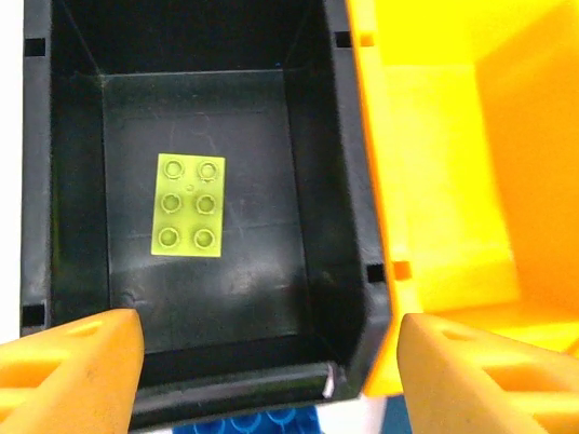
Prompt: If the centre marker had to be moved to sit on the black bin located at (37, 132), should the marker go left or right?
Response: Left.

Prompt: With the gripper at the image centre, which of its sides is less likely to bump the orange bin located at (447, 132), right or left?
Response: Left.

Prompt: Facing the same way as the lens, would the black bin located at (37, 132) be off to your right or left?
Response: Left.

